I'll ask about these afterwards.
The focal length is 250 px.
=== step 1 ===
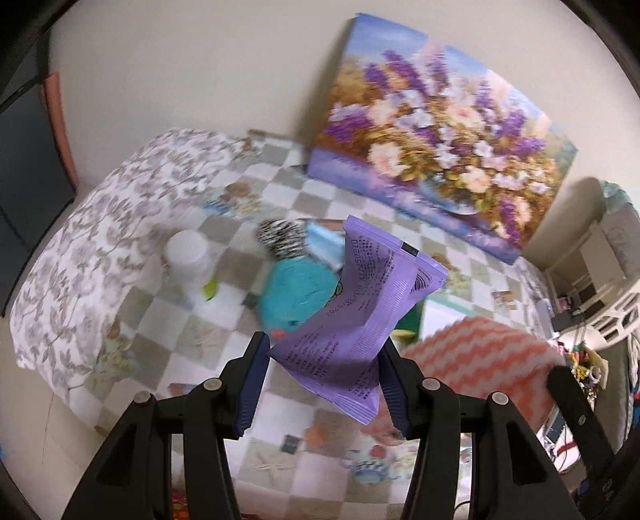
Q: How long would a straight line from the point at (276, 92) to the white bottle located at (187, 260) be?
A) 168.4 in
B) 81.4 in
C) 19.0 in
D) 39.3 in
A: C)
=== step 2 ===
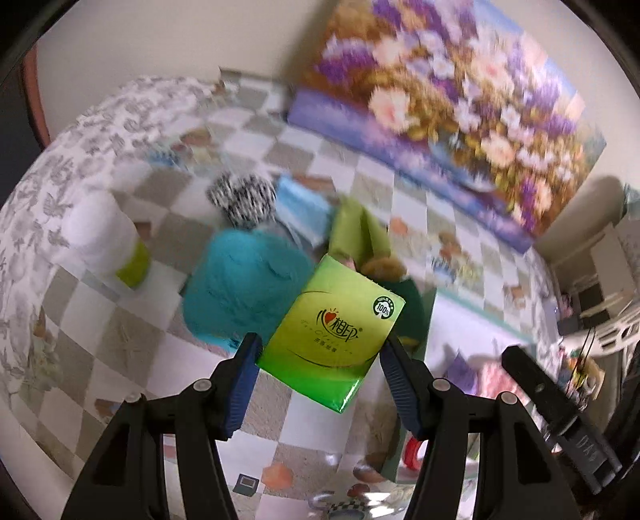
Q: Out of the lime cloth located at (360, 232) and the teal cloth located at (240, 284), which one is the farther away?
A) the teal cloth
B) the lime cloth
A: B)
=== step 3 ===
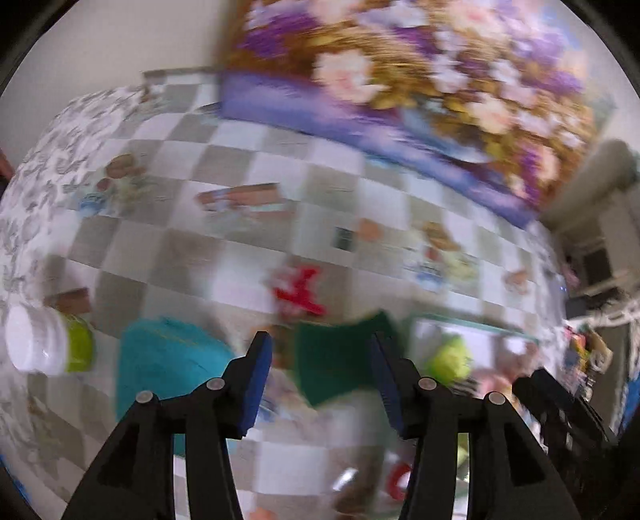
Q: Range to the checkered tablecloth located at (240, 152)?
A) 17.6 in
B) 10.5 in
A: B)
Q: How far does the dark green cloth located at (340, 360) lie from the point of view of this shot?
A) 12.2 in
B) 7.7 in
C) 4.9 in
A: B)
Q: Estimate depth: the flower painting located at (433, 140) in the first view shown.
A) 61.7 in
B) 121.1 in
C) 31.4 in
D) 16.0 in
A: D)
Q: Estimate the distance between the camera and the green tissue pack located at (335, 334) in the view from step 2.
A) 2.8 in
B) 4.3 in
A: B)
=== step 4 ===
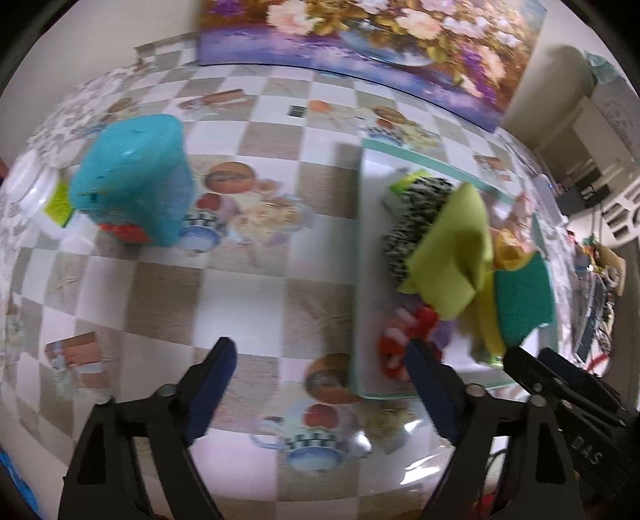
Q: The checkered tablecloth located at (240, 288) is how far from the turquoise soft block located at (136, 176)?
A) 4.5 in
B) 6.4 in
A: A)
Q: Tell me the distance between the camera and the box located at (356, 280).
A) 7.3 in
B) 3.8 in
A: A)
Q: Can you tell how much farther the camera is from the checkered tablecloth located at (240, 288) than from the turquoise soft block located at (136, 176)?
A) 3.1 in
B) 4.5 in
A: A)
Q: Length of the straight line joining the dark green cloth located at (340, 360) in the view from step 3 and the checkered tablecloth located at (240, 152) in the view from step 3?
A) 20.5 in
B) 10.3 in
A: B)
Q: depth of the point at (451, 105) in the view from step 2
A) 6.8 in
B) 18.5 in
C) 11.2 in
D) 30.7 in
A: C)
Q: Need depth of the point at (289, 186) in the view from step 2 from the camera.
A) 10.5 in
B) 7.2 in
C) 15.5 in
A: A)
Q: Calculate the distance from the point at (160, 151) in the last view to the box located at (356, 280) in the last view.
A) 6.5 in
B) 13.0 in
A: A)
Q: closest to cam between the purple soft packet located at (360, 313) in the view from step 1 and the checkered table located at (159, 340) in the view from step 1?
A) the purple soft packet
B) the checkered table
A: A)
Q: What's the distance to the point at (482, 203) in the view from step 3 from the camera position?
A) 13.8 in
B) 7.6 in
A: A)
